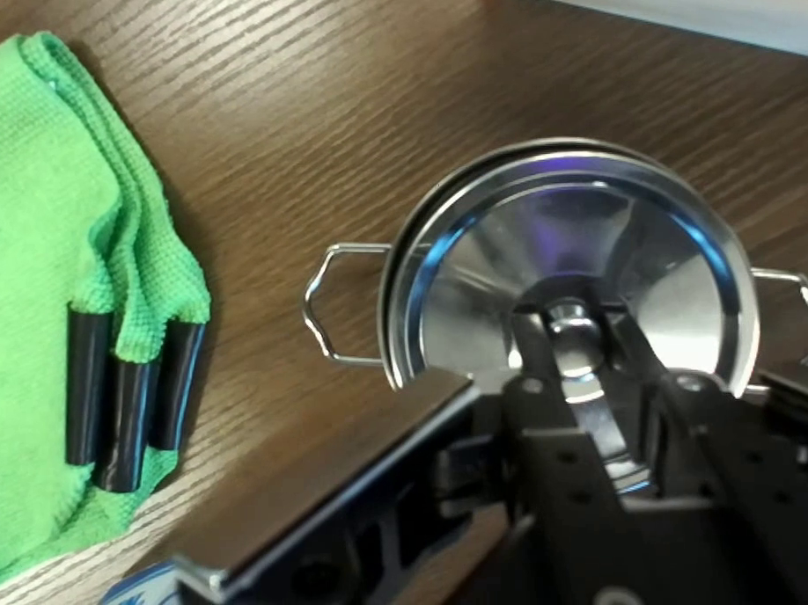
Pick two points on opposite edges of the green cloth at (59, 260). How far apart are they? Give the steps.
Physical size ≈ 17.8 cm
Endpoints: (59, 40), (59, 553)
Apparent size = 553 - 40 = 513 px
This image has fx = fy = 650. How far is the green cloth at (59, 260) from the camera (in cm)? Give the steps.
Depth = focal length * physical size / apparent size = 650 * 17.8 / 513 = 22.6 cm
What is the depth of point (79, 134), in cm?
19.9
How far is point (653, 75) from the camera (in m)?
0.19
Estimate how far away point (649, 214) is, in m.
0.17
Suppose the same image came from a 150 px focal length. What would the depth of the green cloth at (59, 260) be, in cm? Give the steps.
Depth = focal length * physical size / apparent size = 150 * 17.8 / 513 = 5.2 cm
